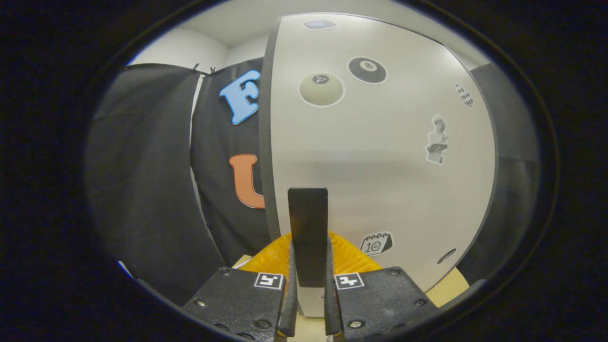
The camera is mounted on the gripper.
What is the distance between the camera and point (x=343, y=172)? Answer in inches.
6 inches
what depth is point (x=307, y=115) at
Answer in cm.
15 centimetres
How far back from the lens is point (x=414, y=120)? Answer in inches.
5 inches
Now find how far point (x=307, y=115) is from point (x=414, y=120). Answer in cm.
12 centimetres
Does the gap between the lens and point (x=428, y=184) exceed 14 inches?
no
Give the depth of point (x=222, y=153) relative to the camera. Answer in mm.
797 millimetres
